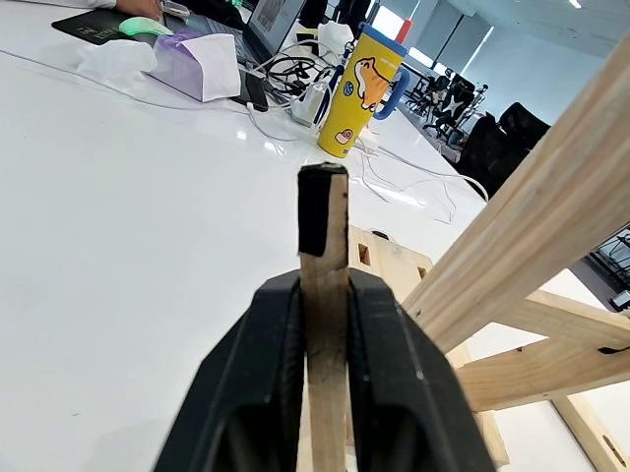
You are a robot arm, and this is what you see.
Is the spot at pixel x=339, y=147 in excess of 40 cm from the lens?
Yes
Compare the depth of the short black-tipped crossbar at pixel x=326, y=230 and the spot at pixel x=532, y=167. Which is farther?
spot at pixel x=532, y=167
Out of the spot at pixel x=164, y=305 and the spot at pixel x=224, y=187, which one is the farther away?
spot at pixel x=224, y=187
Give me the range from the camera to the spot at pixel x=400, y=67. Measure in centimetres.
52.8
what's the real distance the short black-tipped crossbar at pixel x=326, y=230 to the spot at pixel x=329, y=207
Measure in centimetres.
0.6
